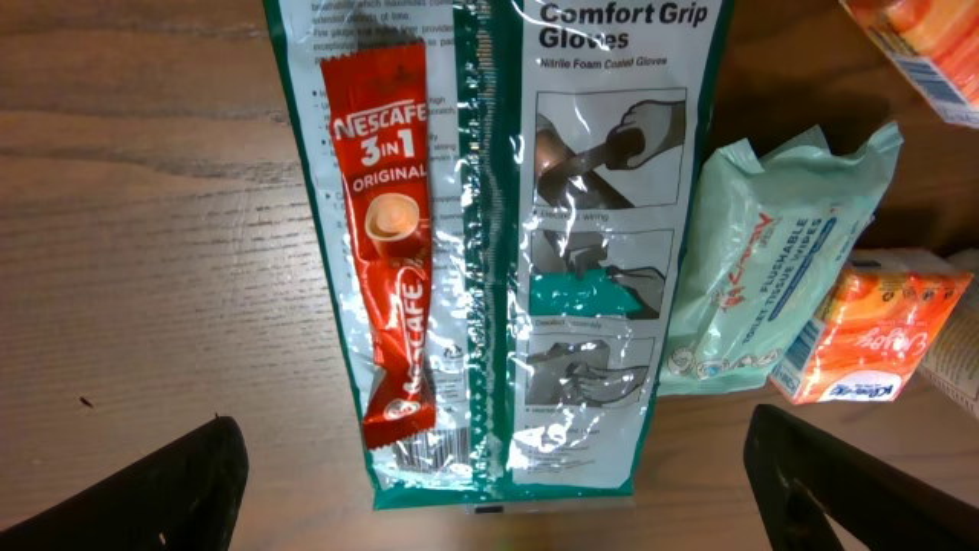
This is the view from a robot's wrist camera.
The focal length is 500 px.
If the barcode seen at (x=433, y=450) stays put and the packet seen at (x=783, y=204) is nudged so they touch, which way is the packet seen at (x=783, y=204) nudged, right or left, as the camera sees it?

left

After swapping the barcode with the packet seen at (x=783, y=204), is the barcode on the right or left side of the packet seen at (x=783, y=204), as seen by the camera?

right

